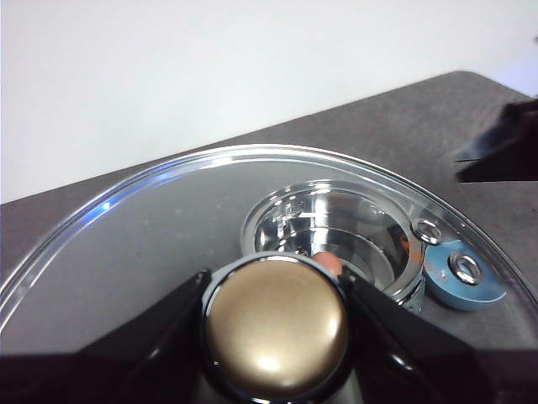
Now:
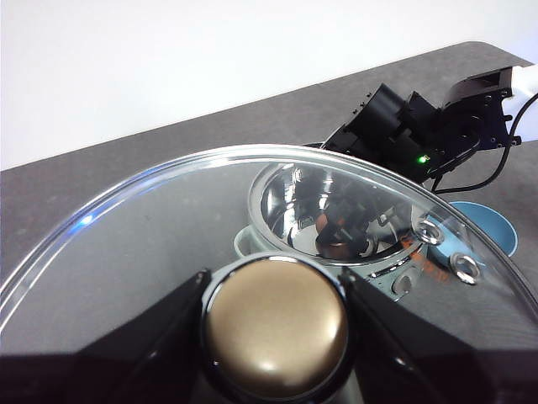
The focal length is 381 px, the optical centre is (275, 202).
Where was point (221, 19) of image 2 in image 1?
[213, 55]
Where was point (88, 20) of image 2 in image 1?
[81, 58]
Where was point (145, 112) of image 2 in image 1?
[138, 145]
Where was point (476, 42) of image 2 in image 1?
[463, 72]
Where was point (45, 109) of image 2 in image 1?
[36, 145]
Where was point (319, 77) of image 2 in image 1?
[311, 108]
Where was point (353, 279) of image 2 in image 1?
on the gripper
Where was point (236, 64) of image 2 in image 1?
[229, 97]
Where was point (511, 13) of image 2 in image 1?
[497, 43]
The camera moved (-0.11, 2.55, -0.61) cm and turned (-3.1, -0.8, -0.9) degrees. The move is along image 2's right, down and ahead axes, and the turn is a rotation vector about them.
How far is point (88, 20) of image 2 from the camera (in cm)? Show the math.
In image 1: (81, 58)
Lens distortion: small
With the camera's turn undone = (81, 58) rotated by (3.1, 0.8, 0.9) degrees = (86, 32)
Parallax in y = 32 - 20 = 12 px
Pixels from centre = 32 - 202 = -170 px
Depth = (focal length × move down - pixels from centre × move ahead) / parallax = (381 × 2.55 - (-170) × (-0.61)) / 12 = (971.55 - 103.7) / 12 = 867.85 / 12 = 72.3 cm
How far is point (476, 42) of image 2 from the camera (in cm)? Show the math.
In image 1: (463, 72)
Lens distortion: small
With the camera's turn undone = (463, 72) rotated by (3.1, 0.8, 0.9) degrees = (476, 51)
Parallax in y = 51 - 42 = 9 px, too small to triangulate
Depth ≈ 110.9 cm
